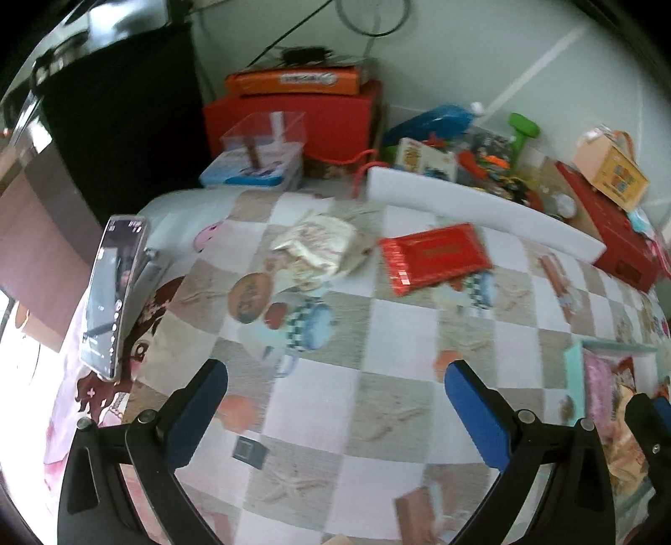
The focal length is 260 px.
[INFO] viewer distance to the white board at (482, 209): 27.3 cm
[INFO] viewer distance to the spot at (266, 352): 19.5 cm
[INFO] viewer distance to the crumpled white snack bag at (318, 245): 22.9 cm
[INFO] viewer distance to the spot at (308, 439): 16.0 cm
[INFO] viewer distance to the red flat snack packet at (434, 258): 23.1 cm
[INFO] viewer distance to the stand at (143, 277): 22.9 cm
